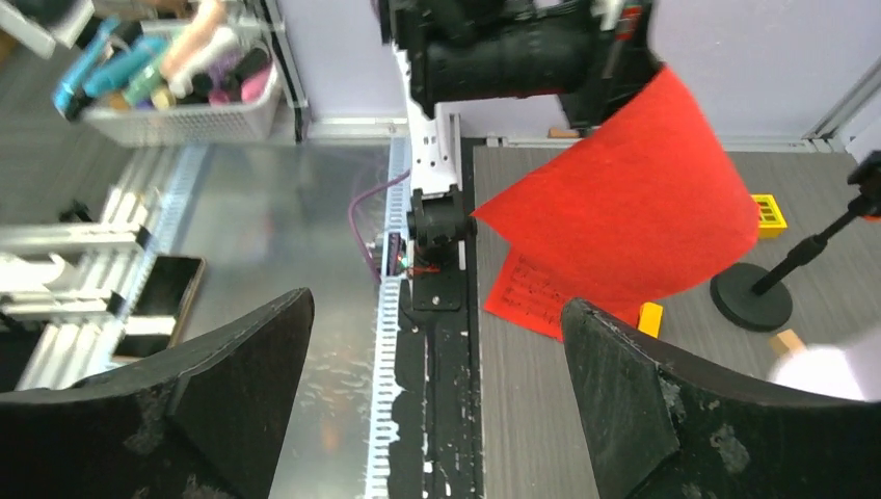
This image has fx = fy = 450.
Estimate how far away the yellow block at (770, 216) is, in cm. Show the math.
Real span ≈ 7.1 cm
Opposite edges: (767, 194), (774, 237)
Span in the image = √((774 − 767)² + (237 − 194)²) = 44 px
Depth = focal length × real span / span in the image = 450 × 7.1 / 44 = 72.6 cm
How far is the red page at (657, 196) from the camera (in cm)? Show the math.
Real span ≈ 18.0 cm
Opposite edges: (556, 272), (721, 149)
Span in the image = √((721 − 556)² + (272 − 149)²) = 206 px
Depth = focal length × real span / span in the image = 450 × 18.0 / 206 = 39.3 cm
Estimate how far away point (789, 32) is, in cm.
72.1
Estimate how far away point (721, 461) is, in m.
0.064
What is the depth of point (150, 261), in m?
0.696
